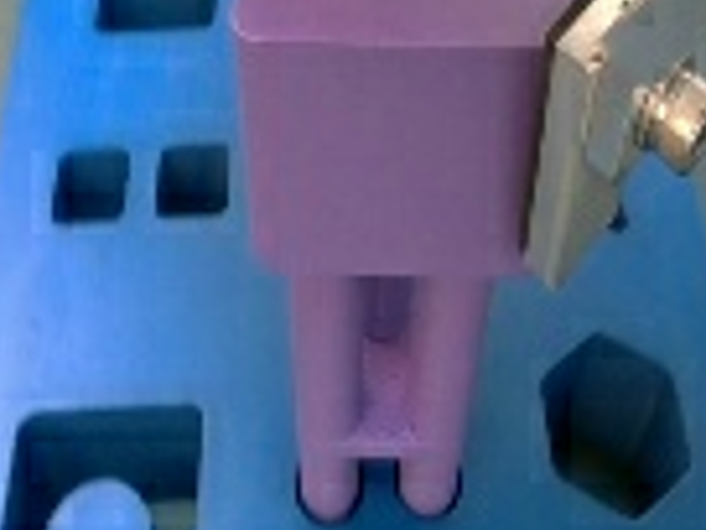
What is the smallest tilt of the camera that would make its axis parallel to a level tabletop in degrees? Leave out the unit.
54
